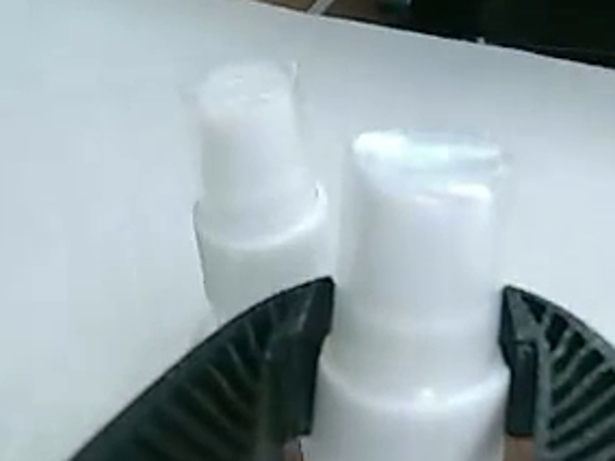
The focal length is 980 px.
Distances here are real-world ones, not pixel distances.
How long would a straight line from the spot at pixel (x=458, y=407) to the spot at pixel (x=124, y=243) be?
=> 269 millimeters
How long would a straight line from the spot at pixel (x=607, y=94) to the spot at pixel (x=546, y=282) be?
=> 119 millimeters
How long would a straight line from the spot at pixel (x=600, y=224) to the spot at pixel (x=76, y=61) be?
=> 264 millimeters
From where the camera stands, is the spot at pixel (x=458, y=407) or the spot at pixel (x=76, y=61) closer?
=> Closer: the spot at pixel (x=458, y=407)
